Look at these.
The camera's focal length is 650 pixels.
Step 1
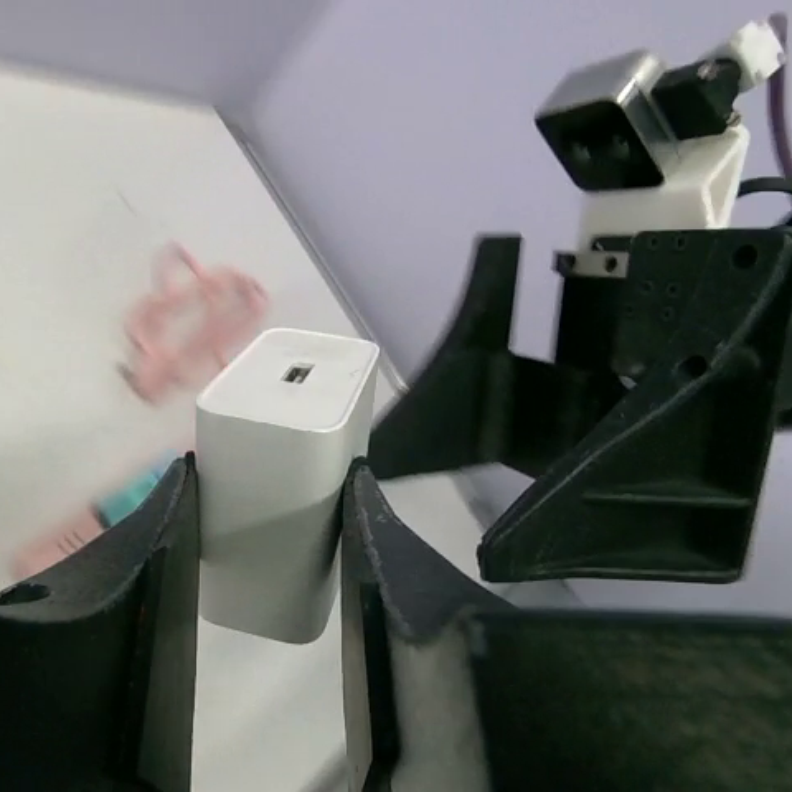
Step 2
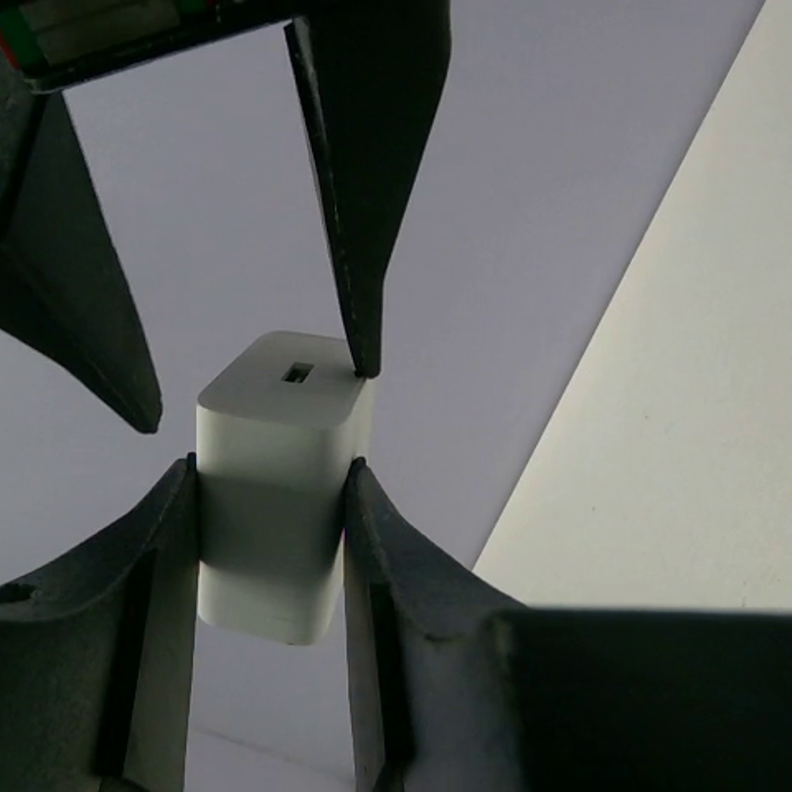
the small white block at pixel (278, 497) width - 0.030 m.
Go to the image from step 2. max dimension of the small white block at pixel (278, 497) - 0.072 m.
